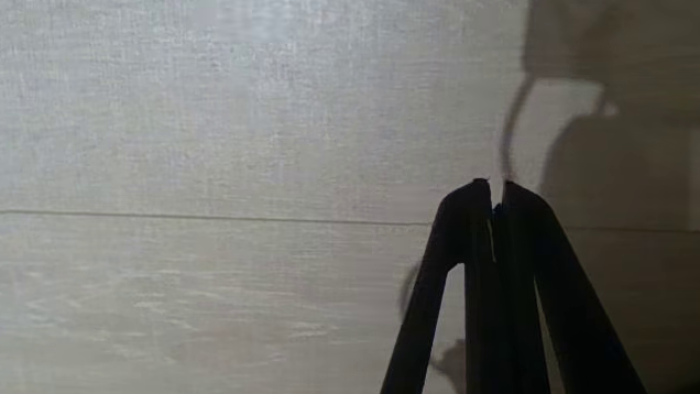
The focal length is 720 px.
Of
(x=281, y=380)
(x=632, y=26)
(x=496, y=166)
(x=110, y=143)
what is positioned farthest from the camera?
(x=281, y=380)

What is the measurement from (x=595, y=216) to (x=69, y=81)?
371mm

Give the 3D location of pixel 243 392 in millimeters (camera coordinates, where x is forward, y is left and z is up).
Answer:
(576, 83, -156)

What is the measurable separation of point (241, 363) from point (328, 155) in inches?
7.35

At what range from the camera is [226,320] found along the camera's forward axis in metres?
0.555

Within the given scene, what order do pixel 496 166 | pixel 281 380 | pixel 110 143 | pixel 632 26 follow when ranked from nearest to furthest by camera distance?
1. pixel 632 26
2. pixel 496 166
3. pixel 110 143
4. pixel 281 380

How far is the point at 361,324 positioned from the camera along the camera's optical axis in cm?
54.1

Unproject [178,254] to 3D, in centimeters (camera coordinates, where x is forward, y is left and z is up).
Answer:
(54.0, 12.3, -4.3)

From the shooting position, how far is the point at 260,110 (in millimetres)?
494

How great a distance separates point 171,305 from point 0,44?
212mm

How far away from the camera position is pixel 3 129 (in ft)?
1.738

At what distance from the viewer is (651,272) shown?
0.495 meters

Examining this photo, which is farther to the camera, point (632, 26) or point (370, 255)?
point (370, 255)

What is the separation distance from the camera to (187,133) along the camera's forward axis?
1.666 feet

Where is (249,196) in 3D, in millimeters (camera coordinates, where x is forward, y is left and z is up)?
(517, 69, 0)

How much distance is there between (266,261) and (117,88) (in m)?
0.155

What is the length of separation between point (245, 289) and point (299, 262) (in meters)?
0.048

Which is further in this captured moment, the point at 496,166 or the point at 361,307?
the point at 361,307

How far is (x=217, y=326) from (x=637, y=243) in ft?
1.048

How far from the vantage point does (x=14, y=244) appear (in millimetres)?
561

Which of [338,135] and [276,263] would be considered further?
[276,263]

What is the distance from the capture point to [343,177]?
0.503 meters

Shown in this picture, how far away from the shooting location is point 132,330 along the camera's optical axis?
22.39 inches
